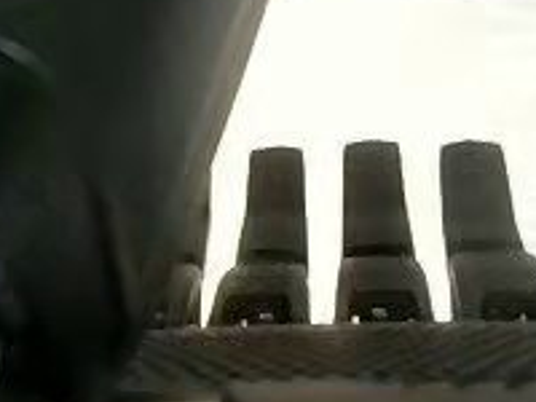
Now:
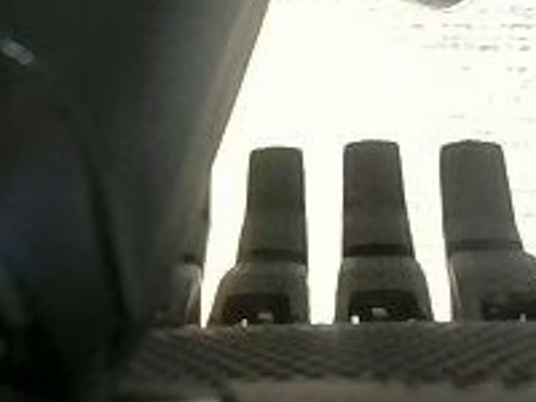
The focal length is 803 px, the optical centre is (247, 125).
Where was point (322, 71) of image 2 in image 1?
[330, 44]
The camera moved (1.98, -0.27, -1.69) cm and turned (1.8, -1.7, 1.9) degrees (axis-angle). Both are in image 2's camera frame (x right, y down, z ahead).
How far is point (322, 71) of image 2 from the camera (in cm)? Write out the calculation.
Match in image 1: (330, 44)
Lens distortion: small
Corrected for the turn = (330, 44) rotated by (-1.8, 1.7, -1.9) degrees = (352, 66)
Parallax in x = 352 − 322 = 30 px
Pixels from centre = 352 − 247 = 105 px
Depth = (focal length × move right − pixels from centre × move ahead) ÷ parallax = (803 × 1.98 − 105 × (-1.69)) ÷ 30 = (1589.94 − (-177.45)) ÷ 30 = 1767.39 ÷ 30 = 58.9 cm
